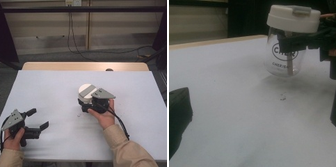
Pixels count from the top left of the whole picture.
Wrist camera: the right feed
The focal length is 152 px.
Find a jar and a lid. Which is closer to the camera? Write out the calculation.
Jar: pixel (284, 56), depth ≈ 25.6 cm
Lid: pixel (293, 18), depth ≈ 21.8 cm
Comparison: 21.8 < 25.6
Closer: lid
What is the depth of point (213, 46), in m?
0.46
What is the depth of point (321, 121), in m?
0.23
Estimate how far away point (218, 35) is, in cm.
191.3
